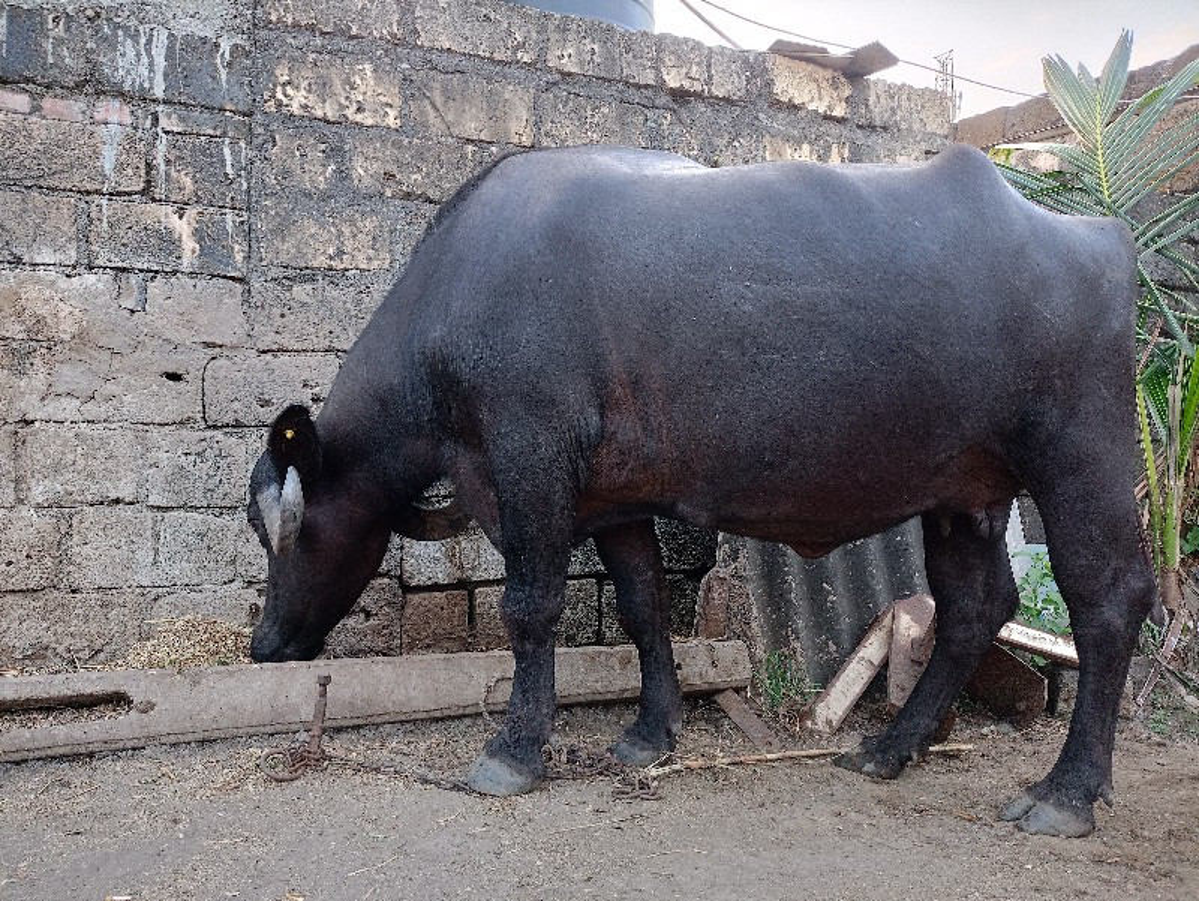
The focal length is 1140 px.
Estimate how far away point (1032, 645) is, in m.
4.45
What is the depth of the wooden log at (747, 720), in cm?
416.0
